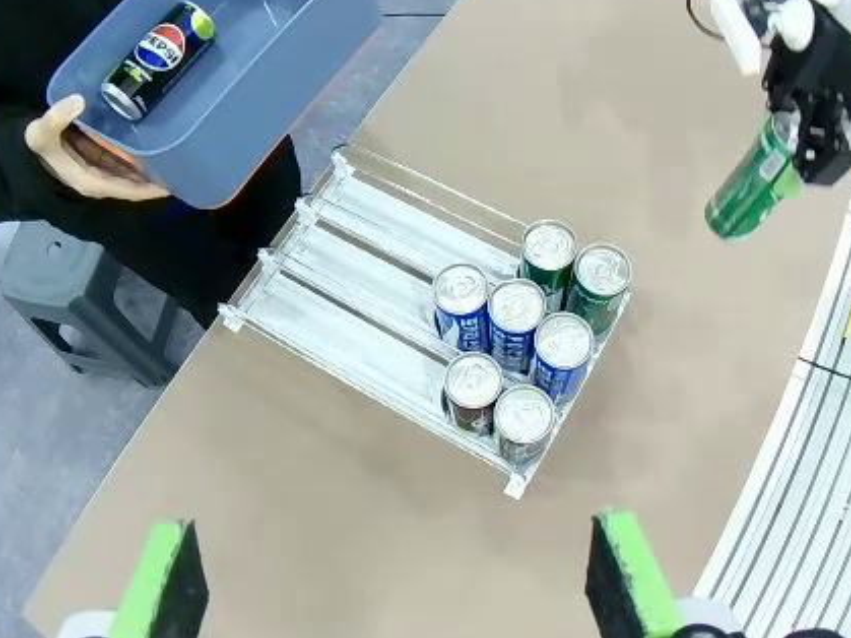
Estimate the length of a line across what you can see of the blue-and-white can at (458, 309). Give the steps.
Physical span ≈ 4.5 cm
Endpoints: (436, 310), (487, 308)
Span in the image = sqrt((487 - 436)^2 + (310 - 308)^2) = 51 px
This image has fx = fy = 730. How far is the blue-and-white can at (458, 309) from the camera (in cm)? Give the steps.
Distance = focal length * physical span / span in the image = 730 * 4.5 / 51 = 64.4 cm
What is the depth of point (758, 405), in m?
0.710
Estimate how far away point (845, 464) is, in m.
0.792
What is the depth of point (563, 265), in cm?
64.6
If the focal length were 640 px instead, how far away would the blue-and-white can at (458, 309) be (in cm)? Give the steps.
Distance = focal length * physical span / span in the image = 640 * 4.5 / 51 = 56.5 cm
